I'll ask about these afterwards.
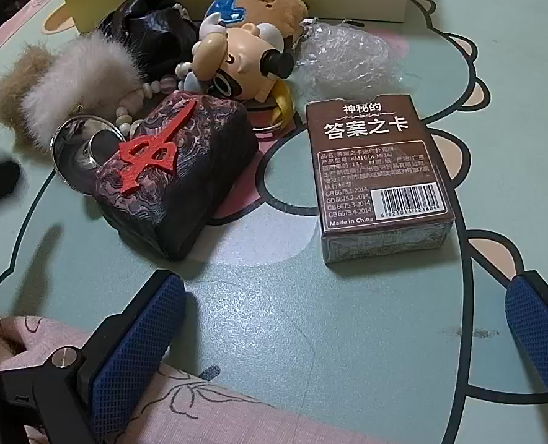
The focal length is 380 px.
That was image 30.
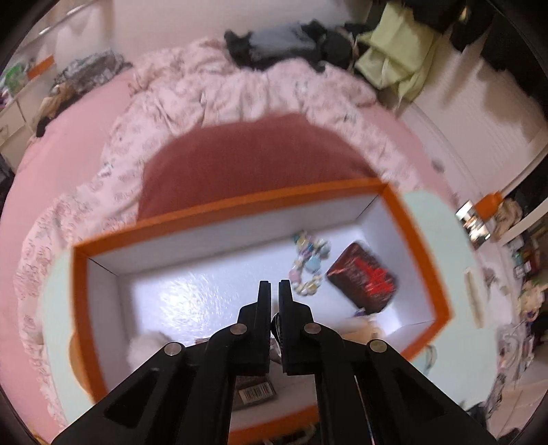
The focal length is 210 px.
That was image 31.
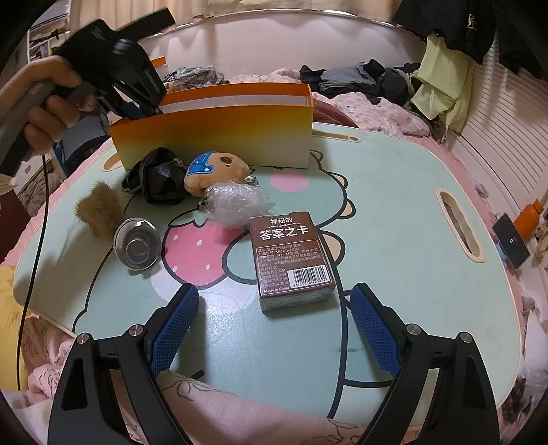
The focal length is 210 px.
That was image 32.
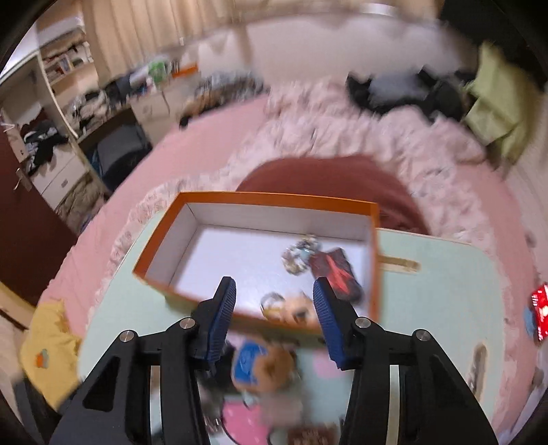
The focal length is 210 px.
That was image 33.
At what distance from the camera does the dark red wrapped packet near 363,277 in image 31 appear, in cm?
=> Approximately 15.1 cm.
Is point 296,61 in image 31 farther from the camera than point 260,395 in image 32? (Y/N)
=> Y.
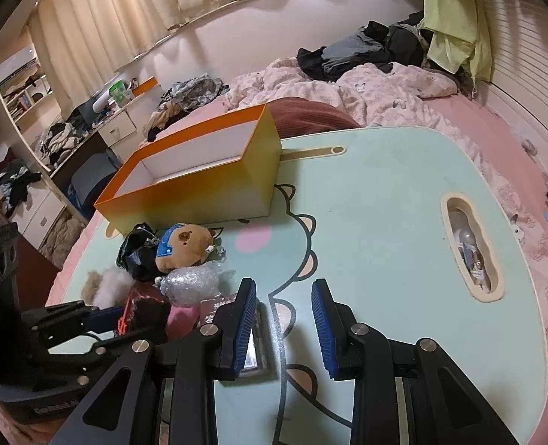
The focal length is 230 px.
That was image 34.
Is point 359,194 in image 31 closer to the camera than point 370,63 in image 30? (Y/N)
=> N.
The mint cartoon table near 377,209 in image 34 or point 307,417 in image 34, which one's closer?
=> Point 307,417 in image 34.
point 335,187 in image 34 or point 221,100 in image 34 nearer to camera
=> Point 335,187 in image 34.
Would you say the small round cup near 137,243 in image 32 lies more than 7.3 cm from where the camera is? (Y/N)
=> Y.
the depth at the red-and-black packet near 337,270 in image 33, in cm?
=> Approximately 19.6 cm.
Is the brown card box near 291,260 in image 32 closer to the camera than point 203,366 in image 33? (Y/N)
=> N.
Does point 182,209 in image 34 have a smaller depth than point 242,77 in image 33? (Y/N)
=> Y.
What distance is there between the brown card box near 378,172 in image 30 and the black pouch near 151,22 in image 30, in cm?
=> Approximately 12.0 cm.
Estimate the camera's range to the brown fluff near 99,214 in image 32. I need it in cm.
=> Approximately 12.5 cm.
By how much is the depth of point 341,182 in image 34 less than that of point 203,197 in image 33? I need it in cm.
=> 3.4 cm.
